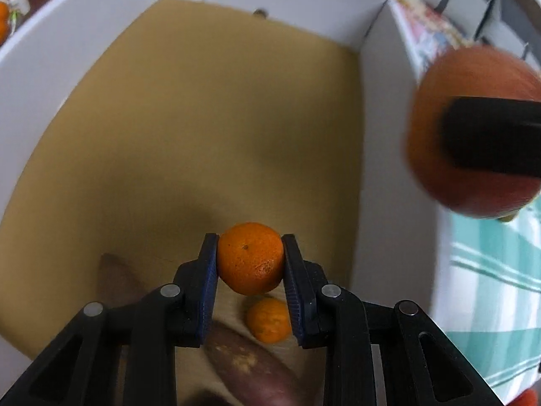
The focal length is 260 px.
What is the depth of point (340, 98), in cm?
26.3
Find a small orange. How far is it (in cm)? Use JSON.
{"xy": [250, 250], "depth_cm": 10.2}
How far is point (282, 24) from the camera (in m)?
0.302
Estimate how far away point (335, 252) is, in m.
0.193
